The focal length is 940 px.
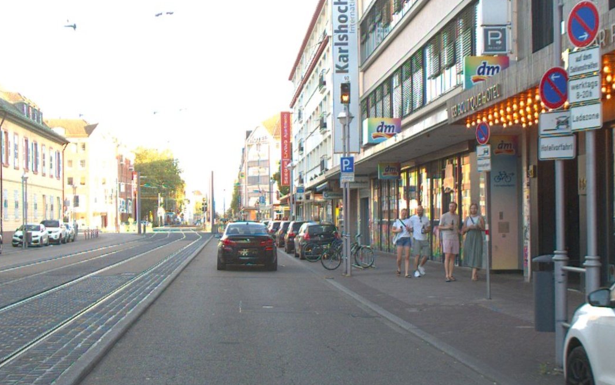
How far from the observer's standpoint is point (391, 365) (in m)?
10.2

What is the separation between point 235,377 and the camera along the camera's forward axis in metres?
9.17

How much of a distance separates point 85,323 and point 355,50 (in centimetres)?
3569

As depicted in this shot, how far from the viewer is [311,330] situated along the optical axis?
13.4 m

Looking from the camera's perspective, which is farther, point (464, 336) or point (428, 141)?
point (428, 141)

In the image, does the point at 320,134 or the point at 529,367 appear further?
the point at 320,134

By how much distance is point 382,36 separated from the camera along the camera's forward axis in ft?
135

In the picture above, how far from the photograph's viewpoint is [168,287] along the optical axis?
68.7 ft

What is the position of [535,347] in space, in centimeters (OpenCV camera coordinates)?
(271, 176, 1140)

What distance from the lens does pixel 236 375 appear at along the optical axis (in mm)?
9317

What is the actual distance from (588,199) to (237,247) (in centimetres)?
1254

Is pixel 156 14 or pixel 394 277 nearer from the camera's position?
pixel 156 14

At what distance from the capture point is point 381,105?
136 feet

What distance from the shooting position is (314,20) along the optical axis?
7140 centimetres

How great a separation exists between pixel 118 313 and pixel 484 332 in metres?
5.67

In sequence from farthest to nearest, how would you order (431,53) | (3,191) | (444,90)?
(3,191) → (431,53) → (444,90)

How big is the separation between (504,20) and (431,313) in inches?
366

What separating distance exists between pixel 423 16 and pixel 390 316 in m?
19.6

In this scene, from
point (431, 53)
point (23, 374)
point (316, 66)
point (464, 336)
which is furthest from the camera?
point (316, 66)

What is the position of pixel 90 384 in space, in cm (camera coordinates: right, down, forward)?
(-201, 170, 862)

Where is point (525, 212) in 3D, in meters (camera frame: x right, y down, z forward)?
(4.96, 0.43, 21.93)

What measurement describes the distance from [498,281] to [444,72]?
31.2ft

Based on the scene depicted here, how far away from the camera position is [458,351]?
36.8 feet
